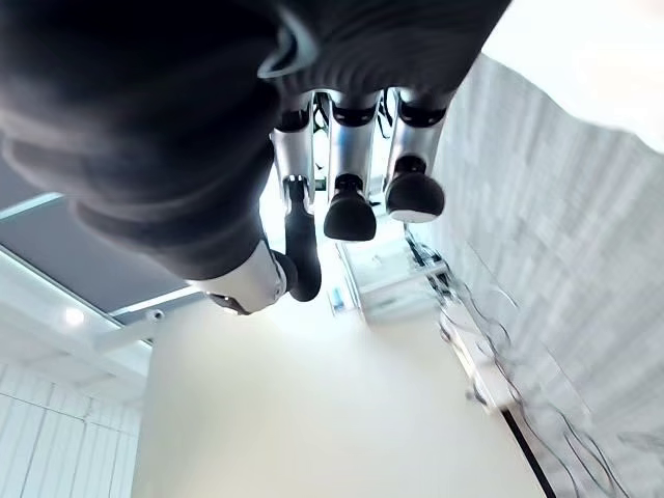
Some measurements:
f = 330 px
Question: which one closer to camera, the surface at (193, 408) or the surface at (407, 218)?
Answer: surface at (407, 218)

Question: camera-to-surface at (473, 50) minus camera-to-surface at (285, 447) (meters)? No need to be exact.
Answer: -1.7

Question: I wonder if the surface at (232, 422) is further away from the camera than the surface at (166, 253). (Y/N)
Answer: Y

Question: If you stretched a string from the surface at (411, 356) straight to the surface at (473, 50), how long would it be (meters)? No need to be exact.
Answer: 1.9

